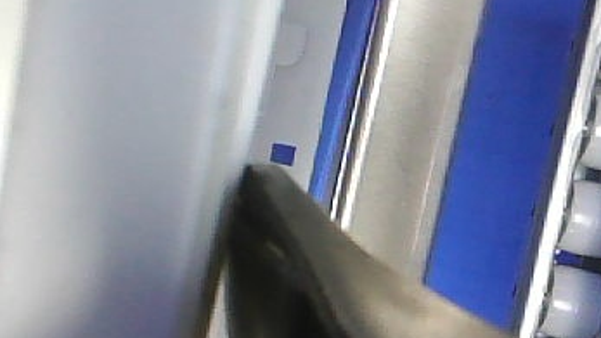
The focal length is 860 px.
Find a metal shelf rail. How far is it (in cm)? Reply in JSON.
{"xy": [414, 96], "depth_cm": 27.2}
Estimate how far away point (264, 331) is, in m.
0.104
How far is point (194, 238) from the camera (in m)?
0.098
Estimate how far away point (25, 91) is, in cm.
9.2
